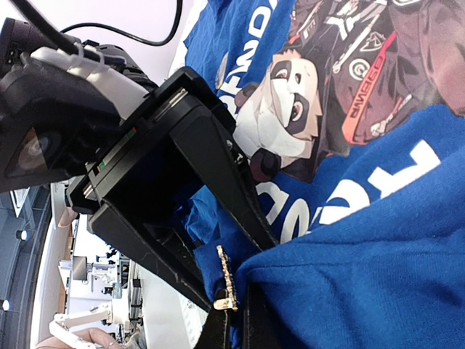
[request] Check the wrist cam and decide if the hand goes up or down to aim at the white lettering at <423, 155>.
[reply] Move up in the image.
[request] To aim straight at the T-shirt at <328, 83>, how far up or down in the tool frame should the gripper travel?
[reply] A correction of 7.7 centimetres up.
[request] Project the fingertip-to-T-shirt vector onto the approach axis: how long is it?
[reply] About 6.4 centimetres, forward only.
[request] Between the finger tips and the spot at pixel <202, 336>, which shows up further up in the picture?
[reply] In the picture, the finger tips appear further up.
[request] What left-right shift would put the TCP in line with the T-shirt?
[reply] Should be 5.2 centimetres to the right.
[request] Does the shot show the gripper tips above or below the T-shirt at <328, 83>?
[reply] In the shot, the gripper tips are below the T-shirt at <328, 83>.
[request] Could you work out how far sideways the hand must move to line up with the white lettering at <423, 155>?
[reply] Close to 6.8 centimetres to the right.
